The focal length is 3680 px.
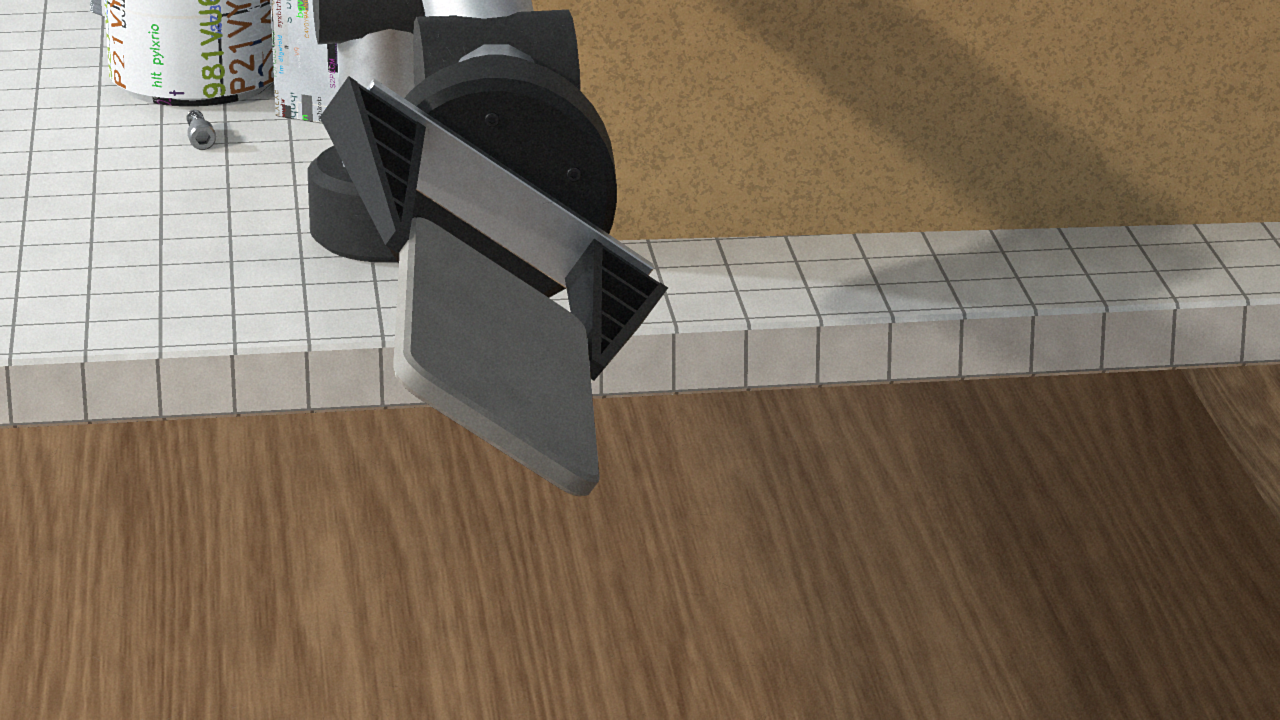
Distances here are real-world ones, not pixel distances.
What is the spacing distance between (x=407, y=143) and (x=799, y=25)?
1.206 feet

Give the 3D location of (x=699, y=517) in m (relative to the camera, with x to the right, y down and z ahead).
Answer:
(0.045, 0.120, 2.792)

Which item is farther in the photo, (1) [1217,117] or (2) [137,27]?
(2) [137,27]

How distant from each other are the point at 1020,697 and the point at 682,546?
13.00 inches

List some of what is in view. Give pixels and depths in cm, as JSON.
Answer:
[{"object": "phone", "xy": [495, 357], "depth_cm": 109.1}]

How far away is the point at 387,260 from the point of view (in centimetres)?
155.8

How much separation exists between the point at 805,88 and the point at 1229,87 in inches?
7.19

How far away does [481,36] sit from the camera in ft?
4.510

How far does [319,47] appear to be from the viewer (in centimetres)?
170.6

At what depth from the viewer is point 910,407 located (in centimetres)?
298.0

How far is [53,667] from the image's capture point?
2.573 meters

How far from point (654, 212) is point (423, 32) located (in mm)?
230

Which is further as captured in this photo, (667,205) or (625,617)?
(625,617)

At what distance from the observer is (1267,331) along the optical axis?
1.524 m

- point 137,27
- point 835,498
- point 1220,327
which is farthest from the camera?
point 835,498

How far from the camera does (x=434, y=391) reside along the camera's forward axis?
1.040 metres

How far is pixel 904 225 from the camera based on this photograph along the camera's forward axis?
62.57 inches

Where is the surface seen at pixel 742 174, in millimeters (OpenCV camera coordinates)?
(44, -79, 1575)
